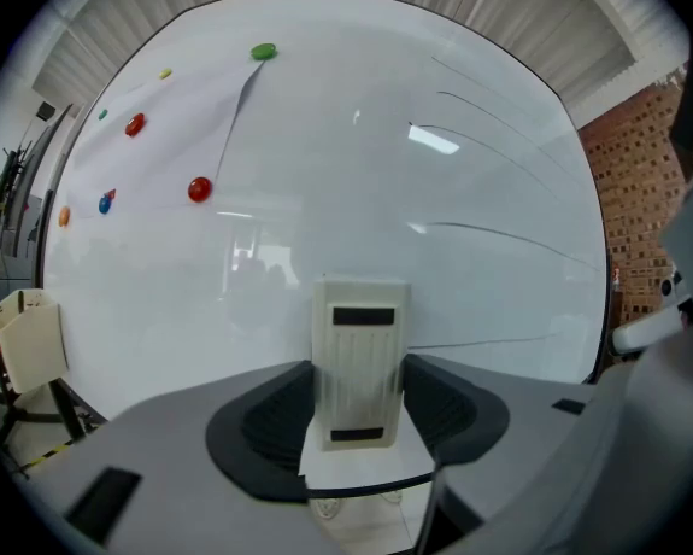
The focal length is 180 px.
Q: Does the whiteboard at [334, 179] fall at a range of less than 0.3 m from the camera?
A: Yes.
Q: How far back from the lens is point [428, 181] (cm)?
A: Close to 15.1 cm.
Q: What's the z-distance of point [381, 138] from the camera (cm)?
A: It's roughly 14.7 cm from the lens.
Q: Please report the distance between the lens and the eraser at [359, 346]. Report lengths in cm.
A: Approximately 9.3 cm.
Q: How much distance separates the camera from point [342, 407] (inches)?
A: The camera is 3.7 in from point [342, 407].
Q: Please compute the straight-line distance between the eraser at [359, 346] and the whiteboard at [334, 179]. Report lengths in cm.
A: approx 13.1 cm
